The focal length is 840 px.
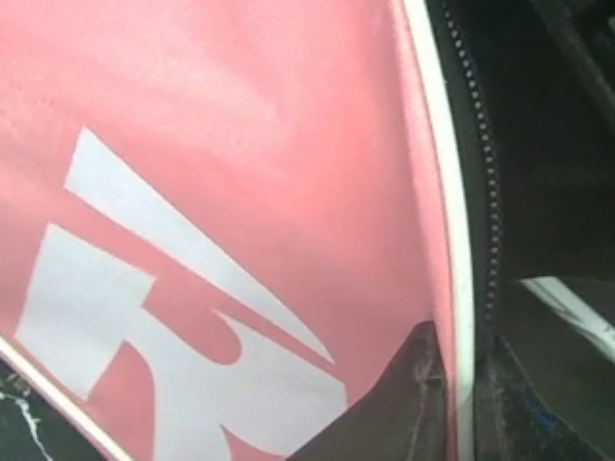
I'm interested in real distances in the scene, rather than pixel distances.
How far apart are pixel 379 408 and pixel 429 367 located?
0.017m

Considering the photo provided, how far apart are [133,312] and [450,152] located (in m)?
0.167

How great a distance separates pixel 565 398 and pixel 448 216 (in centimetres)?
19.5

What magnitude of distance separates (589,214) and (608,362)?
156 mm

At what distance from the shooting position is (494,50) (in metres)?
0.135

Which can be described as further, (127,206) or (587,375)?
(587,375)

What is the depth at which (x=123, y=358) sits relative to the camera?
269mm

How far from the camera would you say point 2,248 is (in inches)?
10.64

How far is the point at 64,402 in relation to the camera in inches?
11.22

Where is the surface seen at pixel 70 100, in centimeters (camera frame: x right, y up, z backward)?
(-6.5, 3.6, -25.2)

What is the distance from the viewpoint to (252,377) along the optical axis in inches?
10.09

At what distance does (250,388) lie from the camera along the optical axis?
25.7 cm

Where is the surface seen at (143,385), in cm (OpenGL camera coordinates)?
(-4.8, -4.8, -26.9)

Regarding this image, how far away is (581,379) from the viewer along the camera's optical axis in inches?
11.27

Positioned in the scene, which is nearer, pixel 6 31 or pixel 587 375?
pixel 6 31

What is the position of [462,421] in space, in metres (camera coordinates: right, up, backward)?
(0.020, -0.025, -0.107)

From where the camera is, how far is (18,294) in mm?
275

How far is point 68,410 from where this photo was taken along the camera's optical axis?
0.936ft

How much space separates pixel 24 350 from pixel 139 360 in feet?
0.136

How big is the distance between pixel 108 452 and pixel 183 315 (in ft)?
0.189
